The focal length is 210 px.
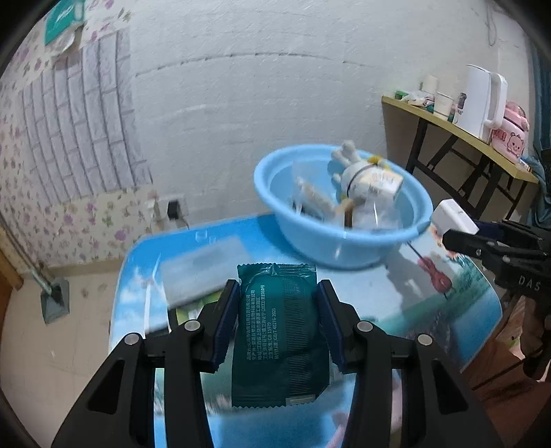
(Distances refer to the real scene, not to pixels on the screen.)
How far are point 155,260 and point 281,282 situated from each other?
24.2 centimetres

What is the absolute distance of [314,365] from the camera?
8.9 centimetres

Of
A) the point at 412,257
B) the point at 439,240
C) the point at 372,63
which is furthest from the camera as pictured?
the point at 372,63

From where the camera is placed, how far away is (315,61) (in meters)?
0.51

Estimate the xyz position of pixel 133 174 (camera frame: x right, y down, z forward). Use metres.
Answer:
(-0.519, -0.202, 0.620)

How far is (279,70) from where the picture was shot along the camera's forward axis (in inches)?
20.46

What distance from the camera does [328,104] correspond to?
0.63 m

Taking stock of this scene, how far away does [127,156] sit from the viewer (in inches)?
22.36

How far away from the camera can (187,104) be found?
525 mm

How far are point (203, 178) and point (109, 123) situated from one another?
415 mm

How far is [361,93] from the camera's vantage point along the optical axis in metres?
0.61

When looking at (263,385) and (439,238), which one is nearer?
(263,385)

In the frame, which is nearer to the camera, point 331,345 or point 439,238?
point 331,345

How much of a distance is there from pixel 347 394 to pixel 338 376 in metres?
0.02

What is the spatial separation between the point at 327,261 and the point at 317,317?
0.512 feet

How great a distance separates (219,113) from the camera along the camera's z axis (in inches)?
22.62

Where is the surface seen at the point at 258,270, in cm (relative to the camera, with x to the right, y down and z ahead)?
(-1.1, 2.4, 12.5)

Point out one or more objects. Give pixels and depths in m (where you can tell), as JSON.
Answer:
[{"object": "teal foil packet", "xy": [281, 331], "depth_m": 0.099}, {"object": "white kettle", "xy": [480, 100]}, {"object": "blue picture table", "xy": [395, 296], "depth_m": 0.234}, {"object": "blue basin", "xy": [344, 237], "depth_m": 0.181}, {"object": "yellow side table", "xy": [456, 131]}]
